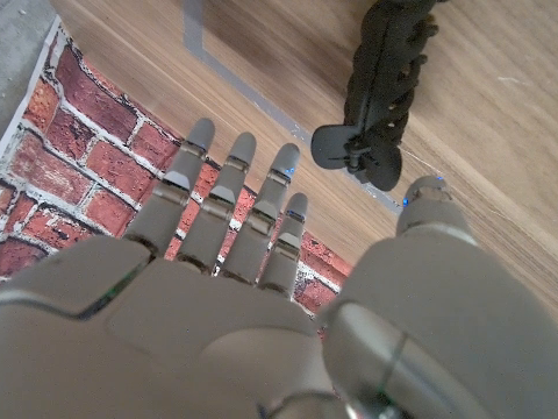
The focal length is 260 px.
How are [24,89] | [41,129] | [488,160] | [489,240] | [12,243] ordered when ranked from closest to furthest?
[488,160] < [489,240] < [24,89] < [41,129] < [12,243]

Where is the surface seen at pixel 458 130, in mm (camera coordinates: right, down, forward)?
(102, -41, 163)

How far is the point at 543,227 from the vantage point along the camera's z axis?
19.1 centimetres

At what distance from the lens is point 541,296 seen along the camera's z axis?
0.26 meters

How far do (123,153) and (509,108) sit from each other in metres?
0.52

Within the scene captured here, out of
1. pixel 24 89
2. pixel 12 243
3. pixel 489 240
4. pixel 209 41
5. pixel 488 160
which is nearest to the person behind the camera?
pixel 488 160

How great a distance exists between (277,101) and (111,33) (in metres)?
0.23

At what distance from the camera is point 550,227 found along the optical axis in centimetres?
18.8

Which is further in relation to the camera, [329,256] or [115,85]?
[329,256]

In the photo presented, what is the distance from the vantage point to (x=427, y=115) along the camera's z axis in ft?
0.54

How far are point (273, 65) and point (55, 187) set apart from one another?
1.492 ft

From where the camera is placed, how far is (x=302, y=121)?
0.765 ft

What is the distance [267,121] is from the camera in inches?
10.37

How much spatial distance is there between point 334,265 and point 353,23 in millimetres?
466

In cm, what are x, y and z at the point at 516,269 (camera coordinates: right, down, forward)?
(20.0, 4.8, 24.5)

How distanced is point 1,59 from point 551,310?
2.131 feet

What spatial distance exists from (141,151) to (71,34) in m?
0.19

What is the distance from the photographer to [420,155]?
0.20m

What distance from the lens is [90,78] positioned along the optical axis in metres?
0.42

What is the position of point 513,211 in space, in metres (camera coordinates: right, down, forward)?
(0.155, 0.002, 0.194)

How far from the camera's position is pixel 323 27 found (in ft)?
0.50

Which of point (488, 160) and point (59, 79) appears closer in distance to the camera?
point (488, 160)

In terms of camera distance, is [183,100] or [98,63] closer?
[183,100]
